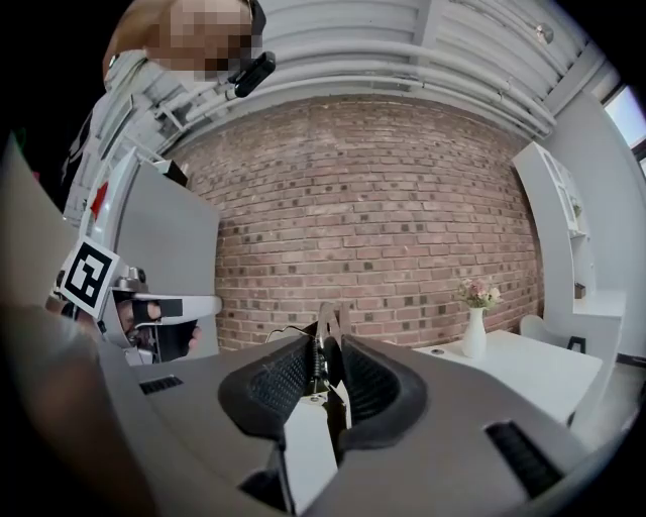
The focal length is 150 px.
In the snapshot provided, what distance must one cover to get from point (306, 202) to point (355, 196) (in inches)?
10.58

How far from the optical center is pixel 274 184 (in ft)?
2.774

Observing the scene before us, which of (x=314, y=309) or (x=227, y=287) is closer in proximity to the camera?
(x=314, y=309)

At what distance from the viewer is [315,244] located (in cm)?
76.1

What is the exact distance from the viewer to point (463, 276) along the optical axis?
642 mm

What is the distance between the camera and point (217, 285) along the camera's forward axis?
81.0 cm

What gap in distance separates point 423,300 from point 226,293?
3.506 feet

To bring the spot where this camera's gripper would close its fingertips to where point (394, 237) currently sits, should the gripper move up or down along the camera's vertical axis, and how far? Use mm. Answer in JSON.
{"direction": "up", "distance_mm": 157}

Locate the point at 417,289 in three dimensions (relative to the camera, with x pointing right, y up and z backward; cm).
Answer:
(44.6, -14.9, -67.0)

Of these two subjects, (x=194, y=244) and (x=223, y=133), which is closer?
(x=194, y=244)

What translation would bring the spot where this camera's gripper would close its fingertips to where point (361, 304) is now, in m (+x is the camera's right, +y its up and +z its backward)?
(0.178, -0.164, -0.588)

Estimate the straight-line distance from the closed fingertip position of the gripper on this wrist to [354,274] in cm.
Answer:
62.9

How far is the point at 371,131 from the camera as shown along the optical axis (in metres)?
0.825

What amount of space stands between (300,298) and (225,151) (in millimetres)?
1296

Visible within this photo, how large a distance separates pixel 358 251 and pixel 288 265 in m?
0.360

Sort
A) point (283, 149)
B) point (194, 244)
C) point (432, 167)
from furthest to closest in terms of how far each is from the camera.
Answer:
1. point (283, 149)
2. point (432, 167)
3. point (194, 244)

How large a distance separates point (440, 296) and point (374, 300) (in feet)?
1.133

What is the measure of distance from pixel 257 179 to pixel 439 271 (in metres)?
1.180

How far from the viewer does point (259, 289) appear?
769mm

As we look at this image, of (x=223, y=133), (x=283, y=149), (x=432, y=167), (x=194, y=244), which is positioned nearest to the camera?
(x=194, y=244)

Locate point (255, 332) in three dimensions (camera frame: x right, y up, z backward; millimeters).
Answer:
(-381, -405, -743)

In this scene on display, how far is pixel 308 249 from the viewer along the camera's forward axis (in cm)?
76.2

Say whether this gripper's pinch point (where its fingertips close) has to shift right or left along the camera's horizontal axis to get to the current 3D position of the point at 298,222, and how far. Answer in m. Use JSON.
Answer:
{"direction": "left", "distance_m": 0.138}

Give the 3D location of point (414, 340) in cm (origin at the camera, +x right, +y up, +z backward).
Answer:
(43.5, -40.4, -63.5)

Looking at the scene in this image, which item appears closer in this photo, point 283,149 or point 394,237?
point 394,237

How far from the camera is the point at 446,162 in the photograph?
73.6 centimetres

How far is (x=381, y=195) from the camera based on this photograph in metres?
0.756
